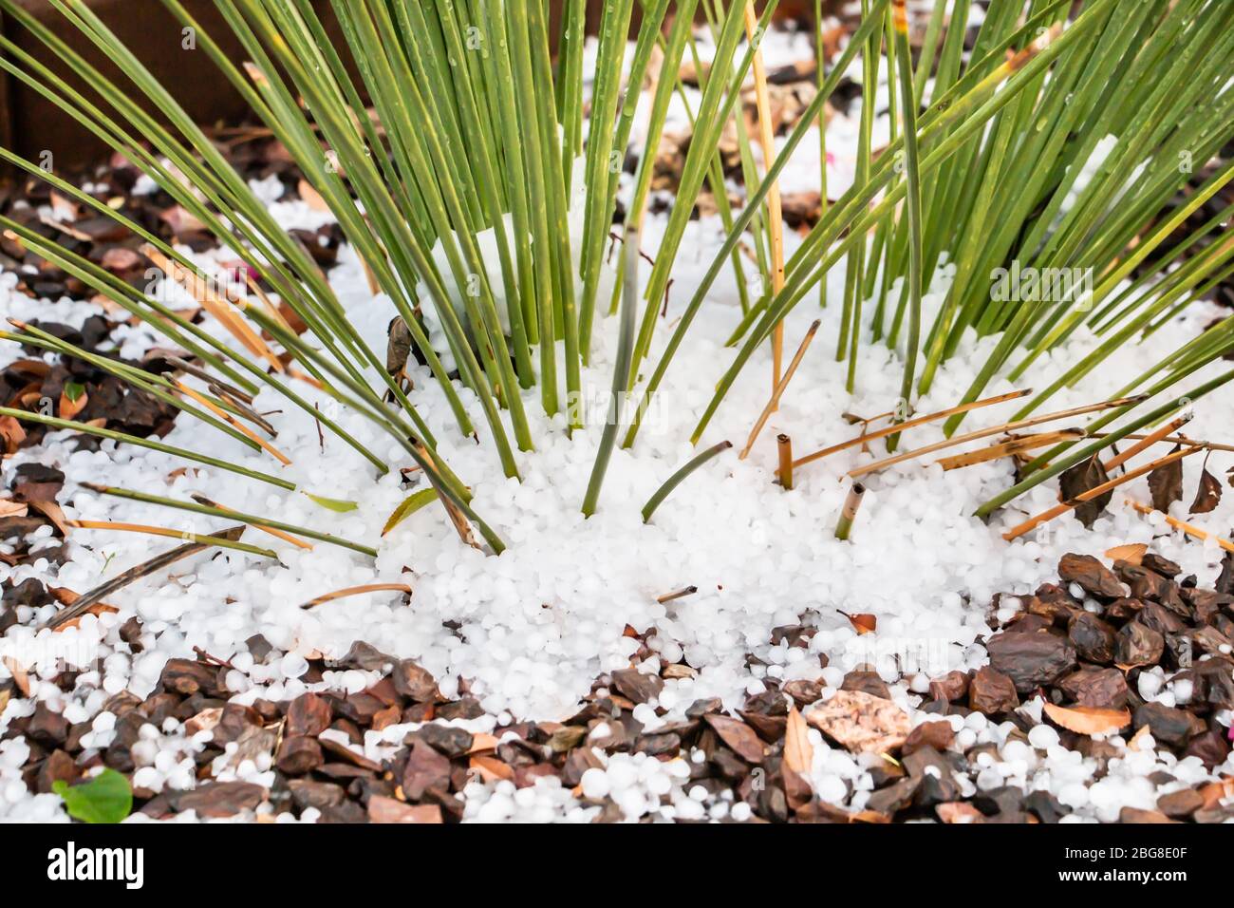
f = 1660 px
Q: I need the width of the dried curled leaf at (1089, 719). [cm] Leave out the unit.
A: 1.1
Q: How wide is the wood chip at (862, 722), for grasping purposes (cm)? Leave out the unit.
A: 2.3
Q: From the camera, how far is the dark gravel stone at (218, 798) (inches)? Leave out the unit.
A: 24.6
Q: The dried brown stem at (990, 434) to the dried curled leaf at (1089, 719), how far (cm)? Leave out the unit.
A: 12.3
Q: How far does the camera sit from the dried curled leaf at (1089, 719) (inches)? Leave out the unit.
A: 26.2
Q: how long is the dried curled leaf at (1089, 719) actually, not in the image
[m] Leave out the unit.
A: 0.034
